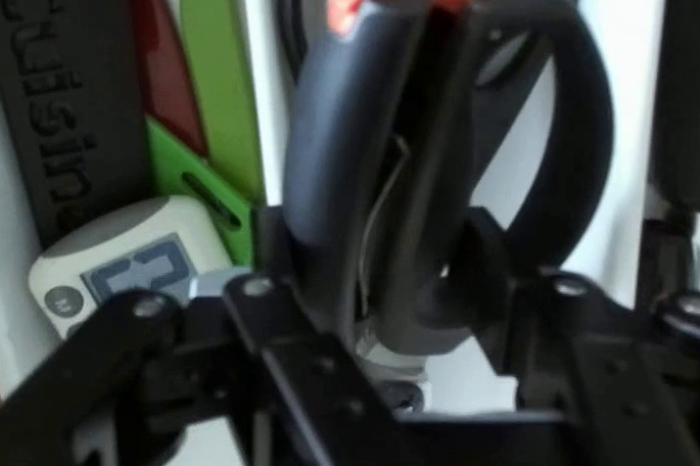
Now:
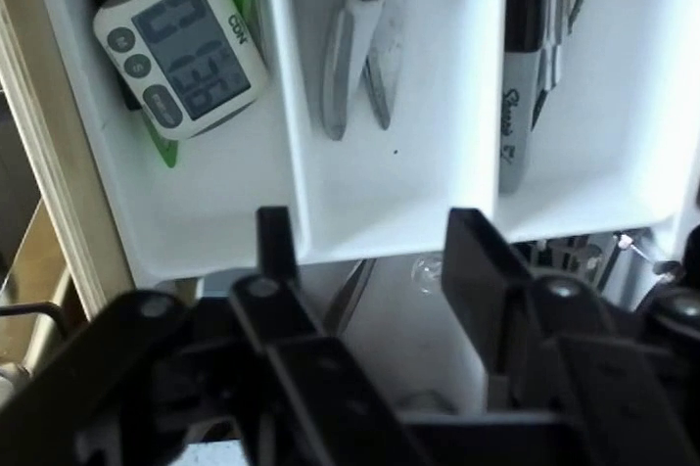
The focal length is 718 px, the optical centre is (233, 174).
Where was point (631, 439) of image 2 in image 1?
on the gripper
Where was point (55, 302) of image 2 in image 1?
out of view
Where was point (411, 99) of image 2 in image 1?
hidden
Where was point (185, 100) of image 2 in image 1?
hidden
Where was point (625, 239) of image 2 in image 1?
out of view
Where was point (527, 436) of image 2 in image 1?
on the gripper
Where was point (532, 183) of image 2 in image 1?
out of view
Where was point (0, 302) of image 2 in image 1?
out of view
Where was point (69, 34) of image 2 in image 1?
out of view
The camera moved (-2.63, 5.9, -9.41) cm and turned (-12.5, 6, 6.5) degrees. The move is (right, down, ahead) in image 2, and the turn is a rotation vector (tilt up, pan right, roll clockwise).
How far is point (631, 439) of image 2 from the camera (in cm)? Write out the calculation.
In image 1: it moves with the camera, so can't triangulate
Estimated depth ≈ 8.2 cm
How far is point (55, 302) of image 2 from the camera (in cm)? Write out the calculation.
In image 1: out of view, so can't triangulate
Estimated depth ≈ 39.4 cm
